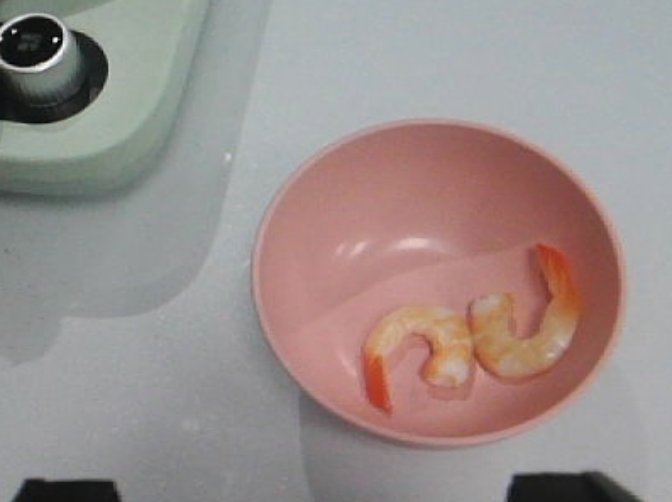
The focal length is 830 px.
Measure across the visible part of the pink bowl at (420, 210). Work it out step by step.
Real size ≈ 13.4 cm
Edge pixels: (253, 283), (622, 283)
Size in pixels = 622 - 253 = 369 px
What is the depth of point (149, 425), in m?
0.349
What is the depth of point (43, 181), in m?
0.350
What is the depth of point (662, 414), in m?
0.339
